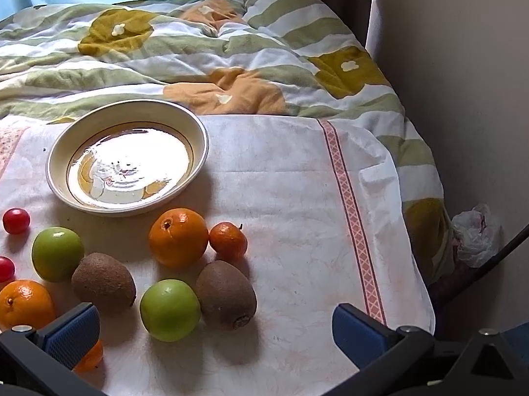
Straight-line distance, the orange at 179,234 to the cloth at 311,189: 7.2 inches.
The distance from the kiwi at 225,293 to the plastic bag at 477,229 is 28.8 inches.
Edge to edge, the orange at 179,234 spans 2.3 inches.
